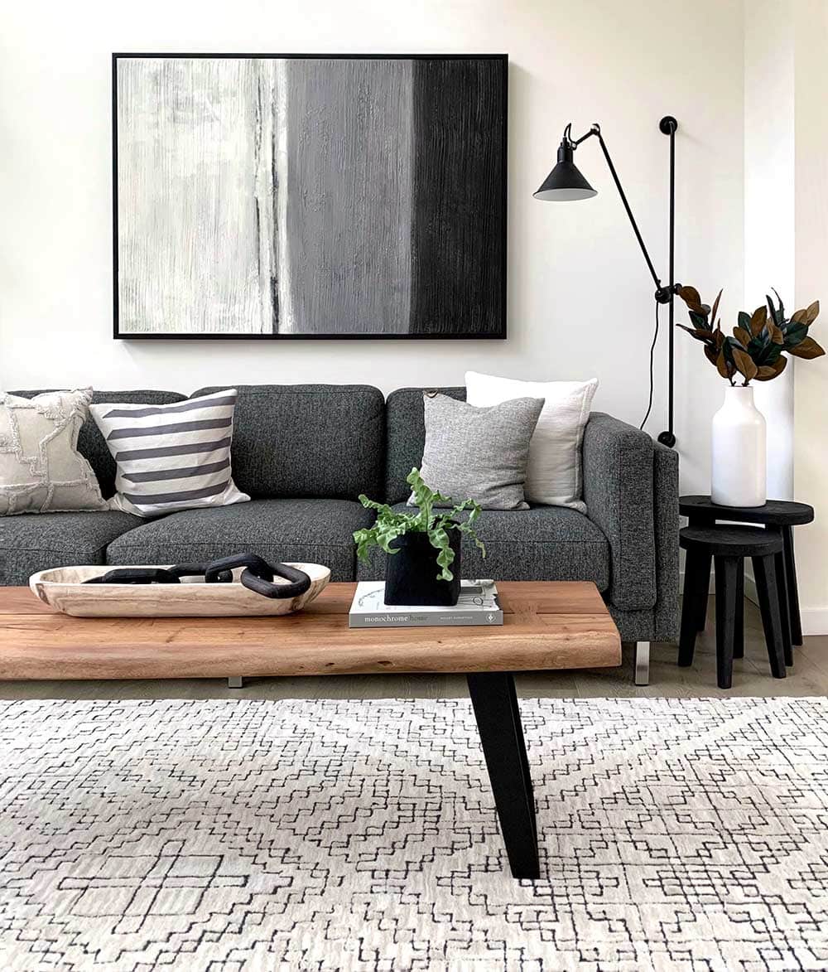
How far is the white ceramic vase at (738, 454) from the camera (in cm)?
296.1
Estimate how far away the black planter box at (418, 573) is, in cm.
165.8
